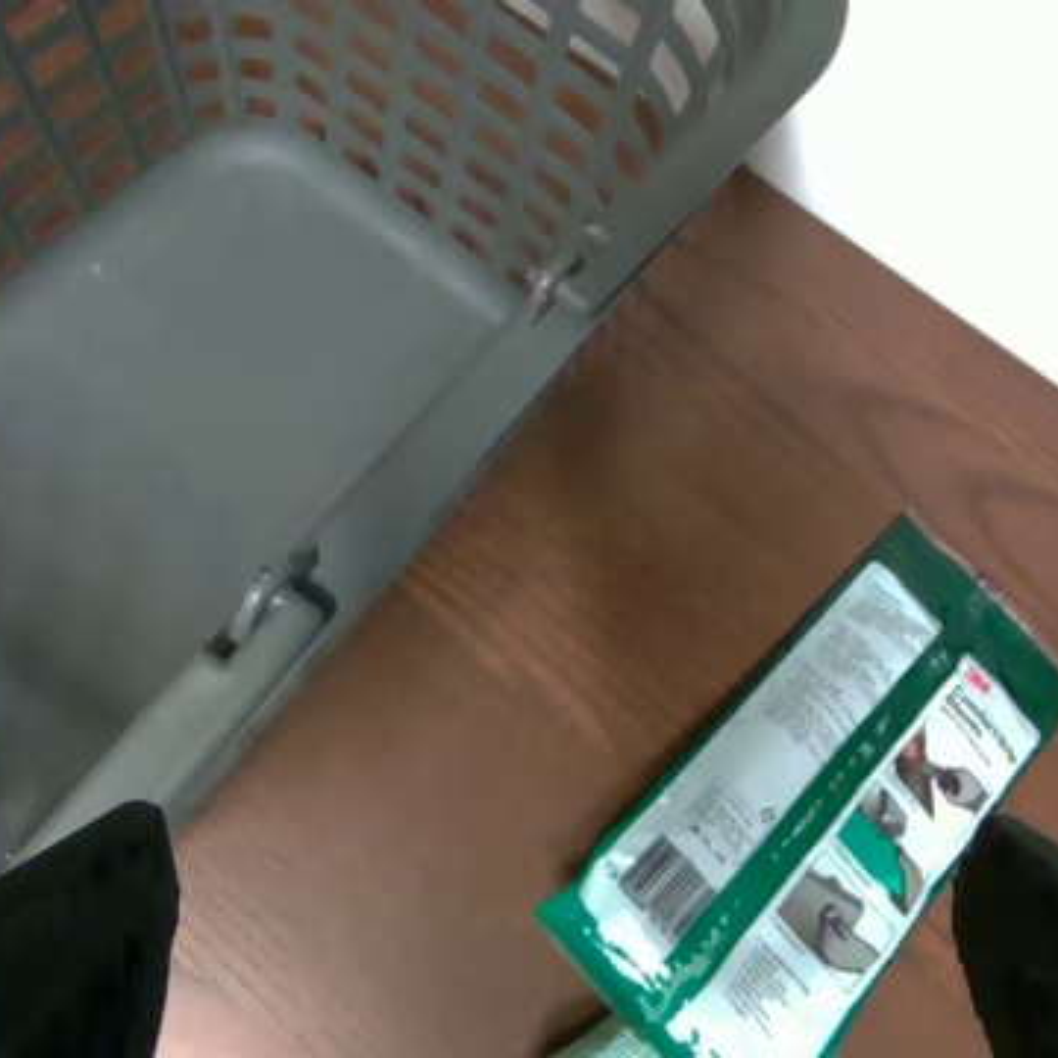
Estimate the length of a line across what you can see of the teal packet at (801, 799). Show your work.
Physical span ≈ 13.2 cm
Edges: (718, 724), (923, 909)
Span in pixels = √((923 − 718)² + (909 − 724)²) = 276 px
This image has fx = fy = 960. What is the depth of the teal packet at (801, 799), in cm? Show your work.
Depth = focal length × physical span ÷ span in pixels = 960 × 13.2 ÷ 276 = 45.9 cm
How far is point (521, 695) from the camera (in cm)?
47.0
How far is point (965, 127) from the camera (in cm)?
50.4
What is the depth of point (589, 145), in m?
0.393
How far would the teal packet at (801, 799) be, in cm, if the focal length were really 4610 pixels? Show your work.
Depth = focal length × physical span ÷ span in pixels = 4610 × 13.2 ÷ 276 = 220.5 cm
